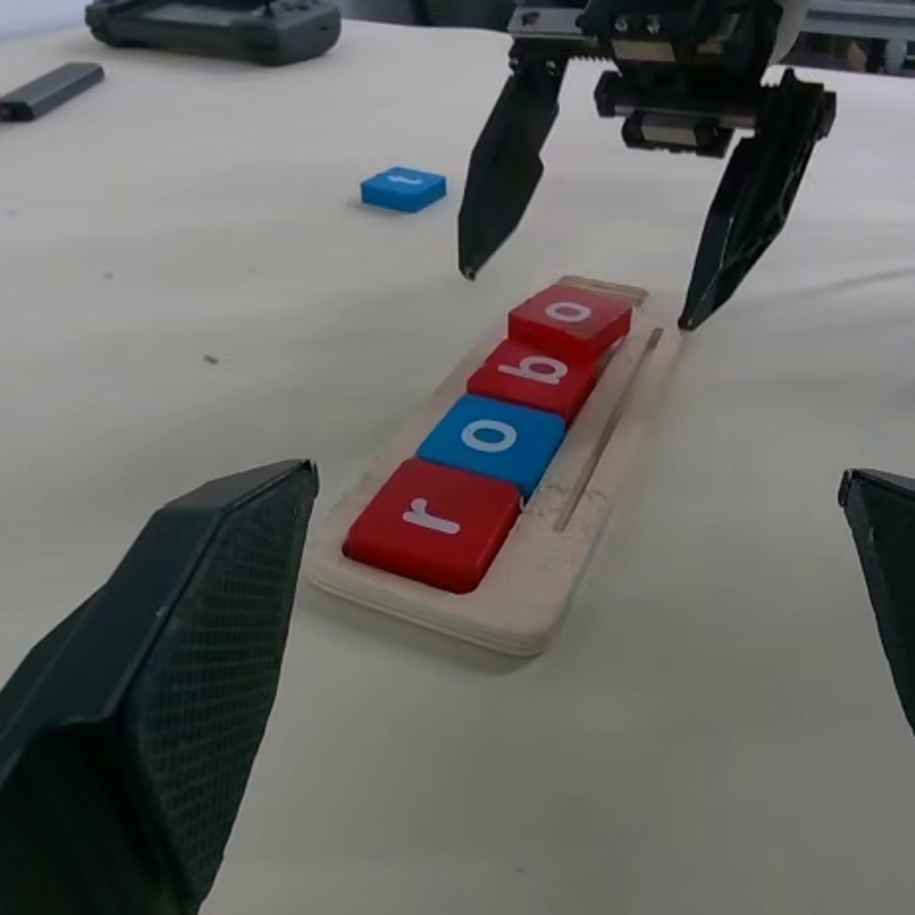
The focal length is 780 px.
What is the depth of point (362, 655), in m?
0.17
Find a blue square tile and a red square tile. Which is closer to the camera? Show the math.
Blue square tile: pixel (495, 439), depth ≈ 20.9 cm
Red square tile: pixel (437, 524), depth ≈ 18.2 cm
Comparison: 18.2 < 20.9
Closer: red square tile
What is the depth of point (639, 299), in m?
0.29
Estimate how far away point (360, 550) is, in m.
0.18
